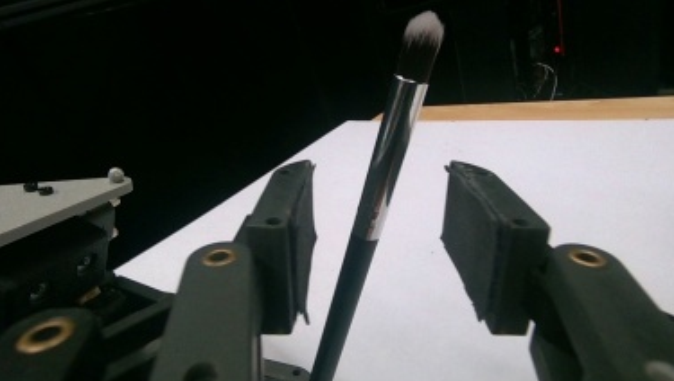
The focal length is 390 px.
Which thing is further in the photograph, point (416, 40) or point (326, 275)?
point (326, 275)

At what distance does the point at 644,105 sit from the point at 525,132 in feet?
0.418

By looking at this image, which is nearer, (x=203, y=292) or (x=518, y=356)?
(x=203, y=292)

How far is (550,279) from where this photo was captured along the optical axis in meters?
0.067

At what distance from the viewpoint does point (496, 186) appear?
8.8cm

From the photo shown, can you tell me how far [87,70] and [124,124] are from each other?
149 millimetres

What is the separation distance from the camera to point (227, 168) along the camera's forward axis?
1.261 metres

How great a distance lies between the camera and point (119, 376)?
6.2 centimetres

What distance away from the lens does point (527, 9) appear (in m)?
1.692

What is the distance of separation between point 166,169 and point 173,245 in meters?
0.736

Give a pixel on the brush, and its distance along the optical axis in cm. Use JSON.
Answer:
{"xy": [392, 141], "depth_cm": 8.6}

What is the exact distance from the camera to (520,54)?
5.560ft

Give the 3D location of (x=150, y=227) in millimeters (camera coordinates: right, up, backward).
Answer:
(-520, -102, -1104)

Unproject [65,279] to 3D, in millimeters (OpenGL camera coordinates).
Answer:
(-99, -33, -146)

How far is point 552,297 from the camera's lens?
0.213 ft

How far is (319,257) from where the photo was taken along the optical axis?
0.329 meters

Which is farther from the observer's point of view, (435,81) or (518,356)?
(435,81)

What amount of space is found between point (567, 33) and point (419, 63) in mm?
2067
